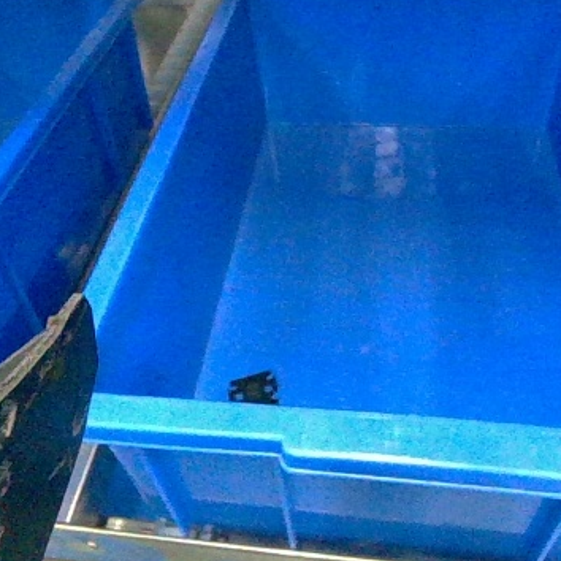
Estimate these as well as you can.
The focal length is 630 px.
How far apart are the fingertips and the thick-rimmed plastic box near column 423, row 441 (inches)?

around 7.2 in

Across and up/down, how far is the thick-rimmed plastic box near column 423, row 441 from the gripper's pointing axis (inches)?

right: 1.7 in, then down: 5.9 in

